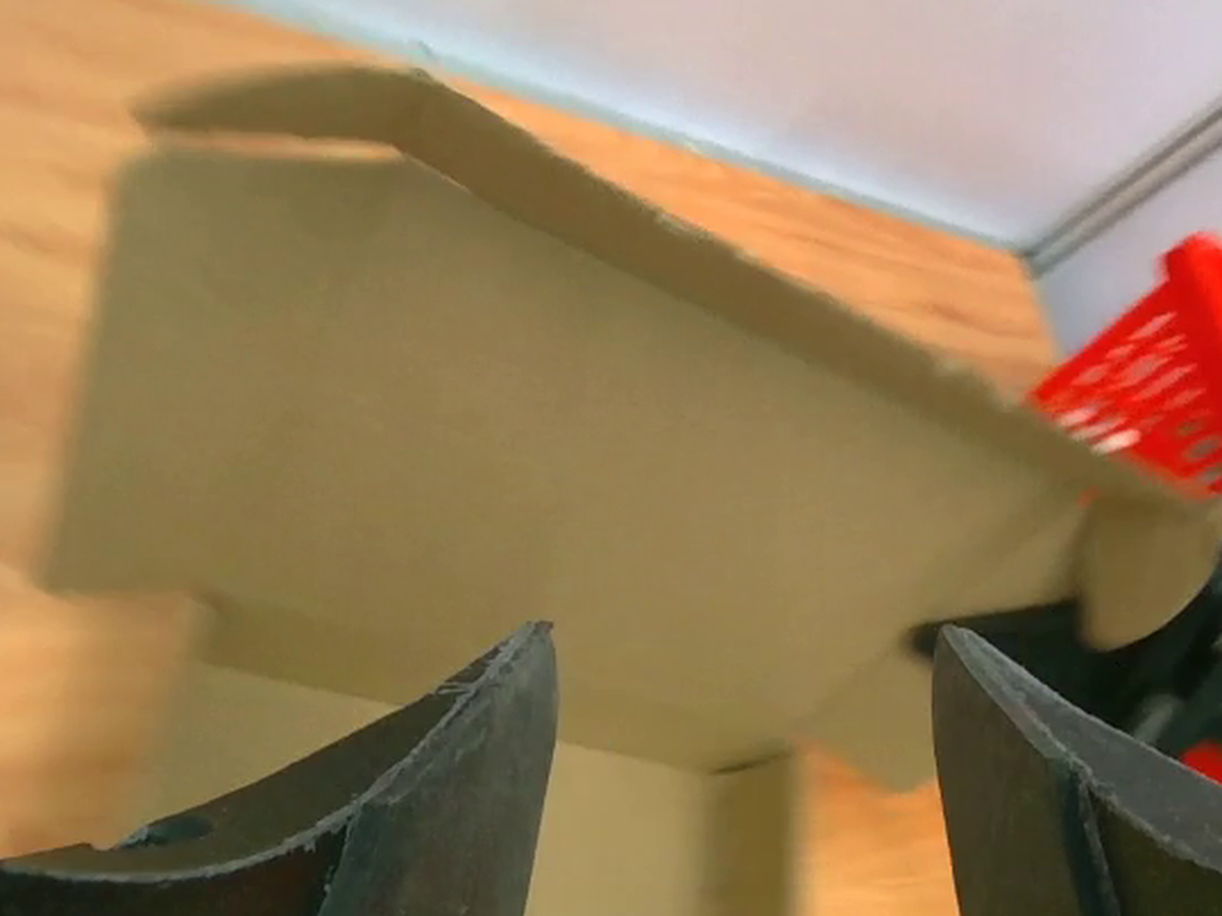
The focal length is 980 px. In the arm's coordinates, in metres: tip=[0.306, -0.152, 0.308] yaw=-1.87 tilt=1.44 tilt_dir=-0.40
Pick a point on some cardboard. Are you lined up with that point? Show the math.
Cardboard: pixel (470, 409)
Going straight down, the gripper lands at: (253, 899)
Offset right in the image ≈ -0.011 m, ignoring height (the point only appears right of the landing spot because of the viewpoint)
Offset up in the image ≈ 0.110 m
Image right, in the arm's axes = (cos(yaw), sin(yaw)) = (cos(-1.87), sin(-1.87)) = (-0.295, -0.956)
Image up, in the arm's axes = (-sin(yaw), cos(yaw)) = (0.956, -0.295)
Move = offset right · image right + offset up · image up = -0.011 · (-0.295, -0.956) + 0.110 · (0.956, -0.295) = (0.108, -0.022) m
Goal = tip + move = (0.306, -0.152) + (0.108, -0.022) = (0.414, -0.174) m
Length of the move = √(0.108² + (-0.022)²) = 0.110 m
Lined up (within 0.02 m)? 0.110 ≥ 0.02, so no
